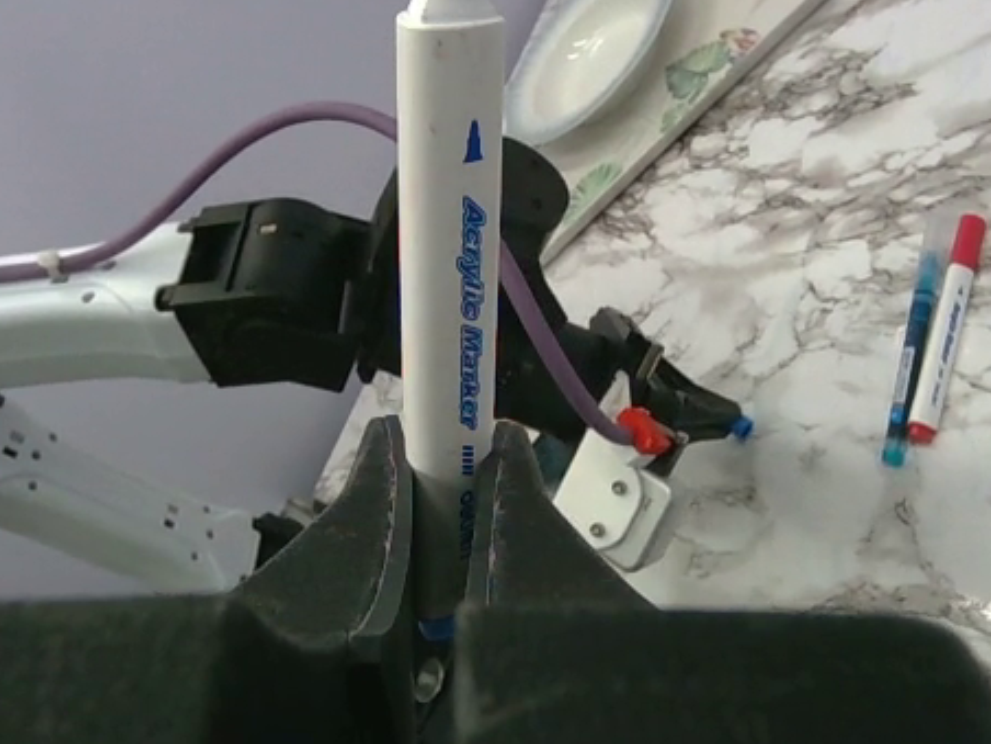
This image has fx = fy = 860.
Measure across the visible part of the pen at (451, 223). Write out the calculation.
Actual span: about 1.2 cm
Endpoints: (400, 223), (498, 223)
Apparent span = 498 - 400 = 98 px
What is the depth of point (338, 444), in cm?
89.9
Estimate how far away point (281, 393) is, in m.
0.91
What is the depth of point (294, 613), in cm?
7.4
